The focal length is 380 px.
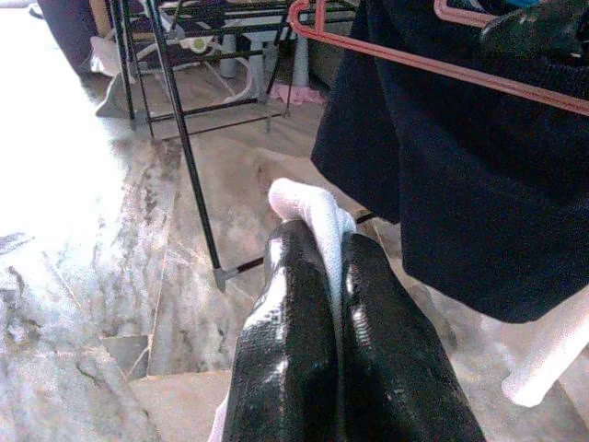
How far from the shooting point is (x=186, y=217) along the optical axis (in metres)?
1.031

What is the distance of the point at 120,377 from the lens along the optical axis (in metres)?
0.721

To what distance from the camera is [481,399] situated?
2.514 ft

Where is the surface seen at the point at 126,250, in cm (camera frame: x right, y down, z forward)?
(-43.3, 7.6, 93.0)

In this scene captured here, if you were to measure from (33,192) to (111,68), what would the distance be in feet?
1.566

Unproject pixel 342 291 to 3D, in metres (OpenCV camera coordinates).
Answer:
(0.008, 0.013, 0.069)

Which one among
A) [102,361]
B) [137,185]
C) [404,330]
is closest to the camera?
[404,330]

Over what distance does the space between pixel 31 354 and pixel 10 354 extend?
39 mm

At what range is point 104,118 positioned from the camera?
4.347 ft

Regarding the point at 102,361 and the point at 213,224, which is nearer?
the point at 102,361

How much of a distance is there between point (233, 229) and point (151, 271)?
23.5 centimetres

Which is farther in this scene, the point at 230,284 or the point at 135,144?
the point at 135,144

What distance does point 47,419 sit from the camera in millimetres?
658

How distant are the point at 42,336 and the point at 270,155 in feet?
2.671

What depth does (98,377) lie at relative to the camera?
2.349 ft

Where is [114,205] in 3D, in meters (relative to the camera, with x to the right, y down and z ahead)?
(-0.514, -0.041, 1.032)

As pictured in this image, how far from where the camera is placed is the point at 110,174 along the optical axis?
1.123m

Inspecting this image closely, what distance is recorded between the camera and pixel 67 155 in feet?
3.814

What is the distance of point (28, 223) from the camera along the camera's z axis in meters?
0.958

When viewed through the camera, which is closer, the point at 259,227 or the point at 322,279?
the point at 322,279

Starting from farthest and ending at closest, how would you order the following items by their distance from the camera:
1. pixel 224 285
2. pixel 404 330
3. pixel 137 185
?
1. pixel 137 185
2. pixel 224 285
3. pixel 404 330

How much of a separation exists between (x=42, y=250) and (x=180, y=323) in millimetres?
408

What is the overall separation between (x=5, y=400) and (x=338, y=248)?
86.2 centimetres
